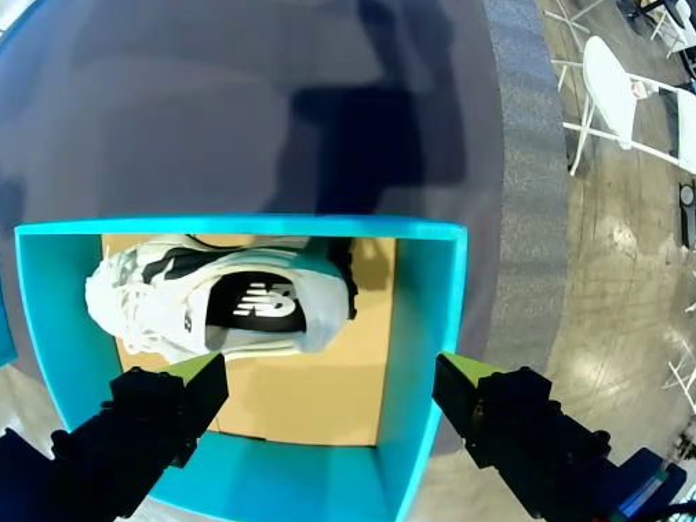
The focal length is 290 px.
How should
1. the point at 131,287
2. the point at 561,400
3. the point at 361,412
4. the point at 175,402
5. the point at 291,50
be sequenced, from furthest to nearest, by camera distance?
the point at 561,400
the point at 361,412
the point at 291,50
the point at 131,287
the point at 175,402

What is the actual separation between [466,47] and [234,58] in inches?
10.60

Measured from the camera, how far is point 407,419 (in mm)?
220

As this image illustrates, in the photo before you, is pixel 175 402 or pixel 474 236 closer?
pixel 175 402

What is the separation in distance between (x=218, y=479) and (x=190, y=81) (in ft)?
1.50

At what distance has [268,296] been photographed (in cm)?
24.3

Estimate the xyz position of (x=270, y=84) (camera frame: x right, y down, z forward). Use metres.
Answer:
(-0.078, -0.182, 0.255)

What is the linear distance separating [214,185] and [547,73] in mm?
453

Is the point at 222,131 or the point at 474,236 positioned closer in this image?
the point at 222,131

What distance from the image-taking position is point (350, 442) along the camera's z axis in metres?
0.33

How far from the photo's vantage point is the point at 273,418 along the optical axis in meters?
0.32

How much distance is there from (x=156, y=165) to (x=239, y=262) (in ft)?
0.61

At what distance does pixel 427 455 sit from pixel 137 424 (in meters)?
0.20

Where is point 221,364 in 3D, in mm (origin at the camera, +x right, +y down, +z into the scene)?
(-49, 41, 102)

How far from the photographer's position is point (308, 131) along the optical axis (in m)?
0.27

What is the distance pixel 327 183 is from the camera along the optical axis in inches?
10.87

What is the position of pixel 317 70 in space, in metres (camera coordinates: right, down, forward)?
(-0.029, -0.197, 0.255)

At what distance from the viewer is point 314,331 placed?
0.17 meters

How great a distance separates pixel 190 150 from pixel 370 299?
0.25 m

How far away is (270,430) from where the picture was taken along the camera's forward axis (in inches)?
12.51

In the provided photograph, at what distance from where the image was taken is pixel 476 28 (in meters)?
0.25

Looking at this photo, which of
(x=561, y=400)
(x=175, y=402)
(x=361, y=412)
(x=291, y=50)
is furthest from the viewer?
(x=561, y=400)
